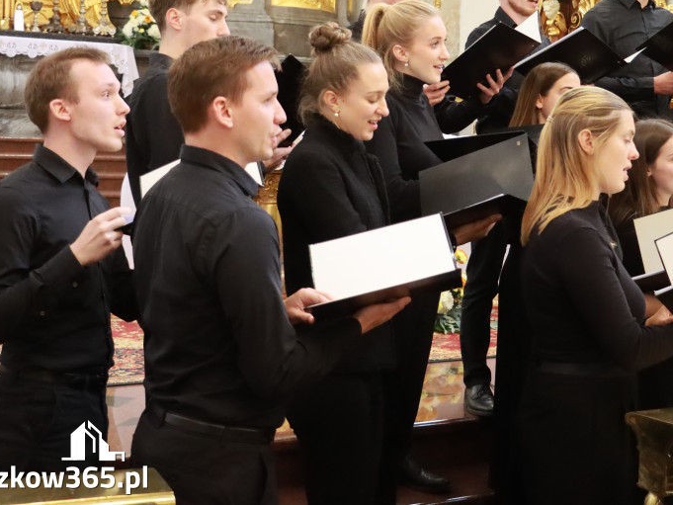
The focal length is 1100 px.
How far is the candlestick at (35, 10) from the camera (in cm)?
981.6
